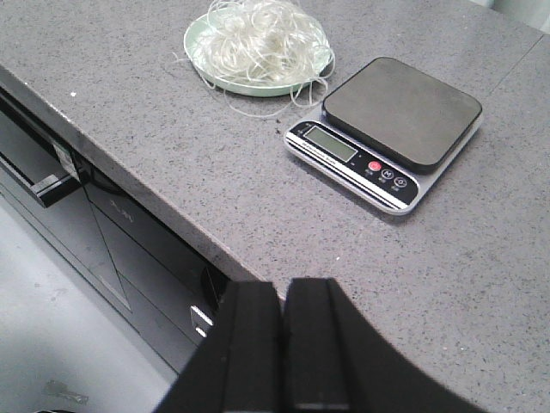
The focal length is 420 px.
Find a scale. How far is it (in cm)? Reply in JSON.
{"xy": [384, 135], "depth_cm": 42.4}
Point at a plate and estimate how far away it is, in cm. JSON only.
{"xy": [199, 27], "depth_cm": 55.7}
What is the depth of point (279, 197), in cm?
40.8
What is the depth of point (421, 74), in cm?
49.4
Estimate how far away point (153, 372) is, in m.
1.128
